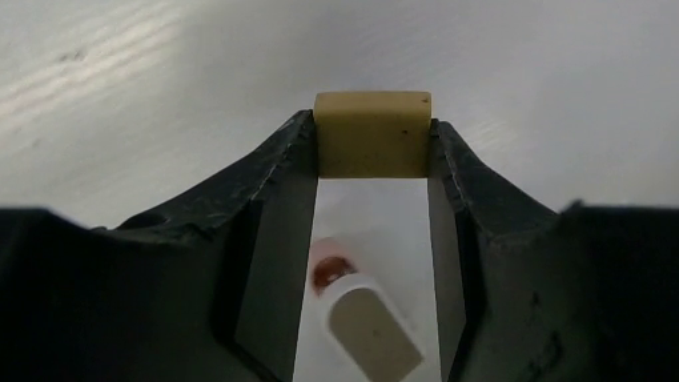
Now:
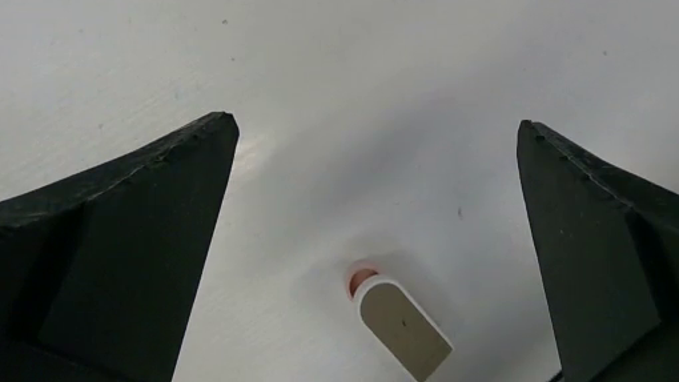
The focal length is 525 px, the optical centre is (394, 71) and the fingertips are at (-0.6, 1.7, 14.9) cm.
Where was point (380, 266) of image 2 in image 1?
[353, 254]
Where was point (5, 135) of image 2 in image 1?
out of view
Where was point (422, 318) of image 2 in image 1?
[397, 325]
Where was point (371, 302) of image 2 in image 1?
[343, 309]
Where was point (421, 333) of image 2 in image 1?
[392, 343]
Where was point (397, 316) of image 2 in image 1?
[369, 325]
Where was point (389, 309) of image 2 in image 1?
[362, 318]
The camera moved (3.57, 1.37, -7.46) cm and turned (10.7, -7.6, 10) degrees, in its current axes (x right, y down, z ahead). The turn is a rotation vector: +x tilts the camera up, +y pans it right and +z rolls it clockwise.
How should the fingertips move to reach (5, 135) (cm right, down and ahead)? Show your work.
Same point in image 1: out of view, so can't triangulate
Estimated depth ≈ 27.2 cm
Right of the camera ≈ -20.4 cm
Down from the camera ≈ 3.4 cm
From the fingertips = (right, down, depth) - fingertips = (-20.4, 3.4, 27.2) - (-0.6, 1.7, 14.9) = (-19.8, 1.7, 12.3) cm
Between the fingers? no
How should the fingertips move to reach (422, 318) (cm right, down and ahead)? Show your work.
Same point in image 1: (397, 325)
Lens distortion: small
With the camera's turn undone = (397, 325) rotated by (-10.7, 7.6, -10) degrees = (531, 453)
Shift in y = 453 - 318 = 135 px
Pixels from centre = 453 - 71 = 382 px
Depth = (focal length * move down - pixels from centre * move ahead) / shift = (525 * 1.37 - 382 * (-7.46)) / 135 = (719.25 - (-2849.72)) / 135 = 3568.97 / 135 = 26.4 cm
Right of the camera ≈ 1.4 cm
Down from the camera ≈ 12.6 cm
From the fingertips = (right, down, depth) - fingertips = (1.4, 12.6, 26.4) - (-0.6, 1.7, 14.9) = (2.0, 10.9, 11.5) cm
Between the fingers? no
